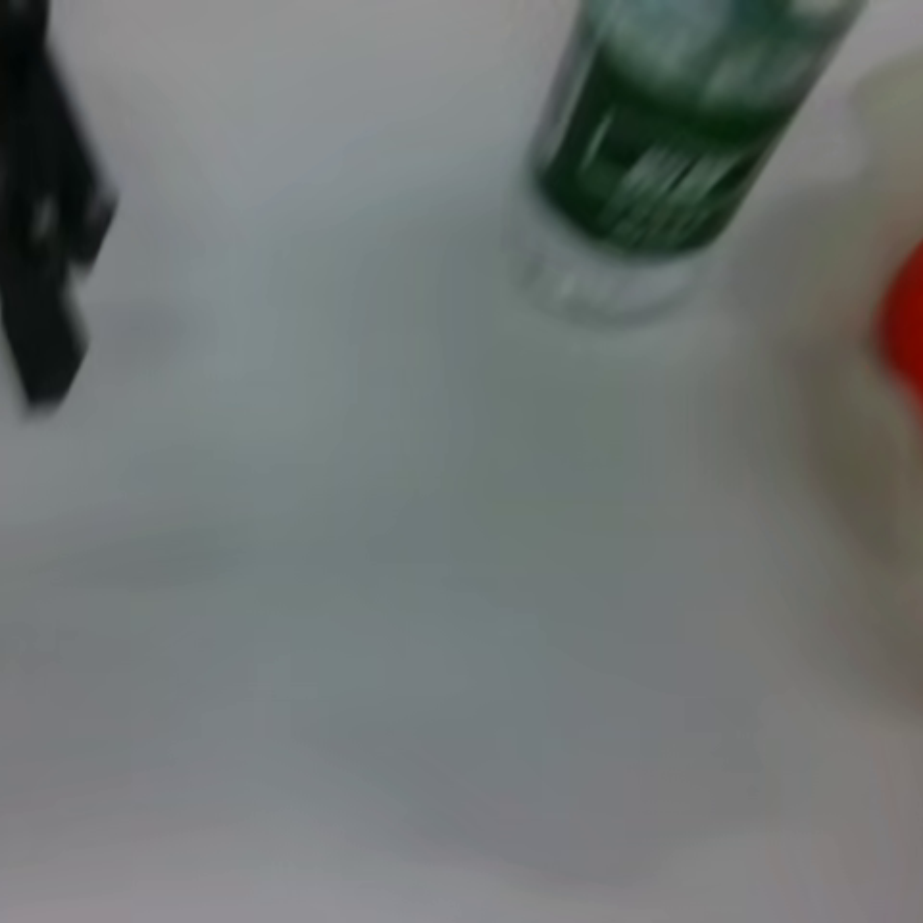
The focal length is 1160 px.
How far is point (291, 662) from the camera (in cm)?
28.7
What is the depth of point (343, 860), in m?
0.266
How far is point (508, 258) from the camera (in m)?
0.361
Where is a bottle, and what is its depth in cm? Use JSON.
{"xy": [666, 156], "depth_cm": 28.0}
